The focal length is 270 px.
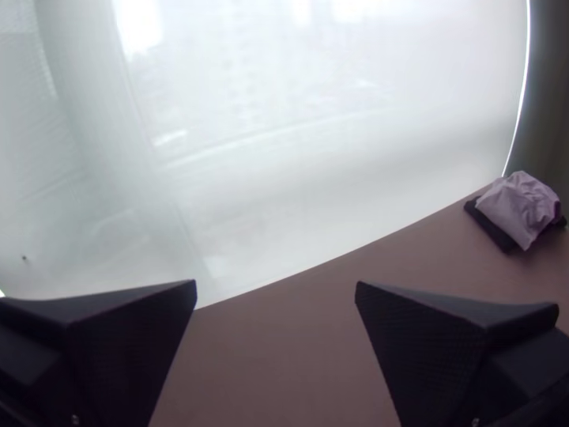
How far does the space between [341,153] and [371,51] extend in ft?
0.74

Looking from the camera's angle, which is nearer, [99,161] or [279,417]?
[279,417]

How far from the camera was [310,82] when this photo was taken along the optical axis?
445 millimetres

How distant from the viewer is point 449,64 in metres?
0.52

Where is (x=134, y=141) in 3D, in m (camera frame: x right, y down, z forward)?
(-0.246, -0.121, 0.391)

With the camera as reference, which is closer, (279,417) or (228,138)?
(279,417)

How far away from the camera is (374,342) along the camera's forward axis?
90 millimetres

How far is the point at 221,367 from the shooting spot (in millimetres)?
389

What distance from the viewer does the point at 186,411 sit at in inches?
12.84

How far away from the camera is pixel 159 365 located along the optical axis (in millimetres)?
73

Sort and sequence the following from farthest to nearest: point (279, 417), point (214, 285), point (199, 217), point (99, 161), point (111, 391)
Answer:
point (214, 285)
point (199, 217)
point (99, 161)
point (279, 417)
point (111, 391)

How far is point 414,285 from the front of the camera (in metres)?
0.46

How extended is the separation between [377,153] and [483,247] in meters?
0.33

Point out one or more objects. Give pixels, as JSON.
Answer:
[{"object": "pale cloth", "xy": [521, 207]}]

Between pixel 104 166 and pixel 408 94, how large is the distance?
0.63 meters

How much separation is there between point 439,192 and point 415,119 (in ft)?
0.83

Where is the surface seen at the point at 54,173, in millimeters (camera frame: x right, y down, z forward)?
(-406, -74, 353)

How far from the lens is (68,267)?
457 millimetres
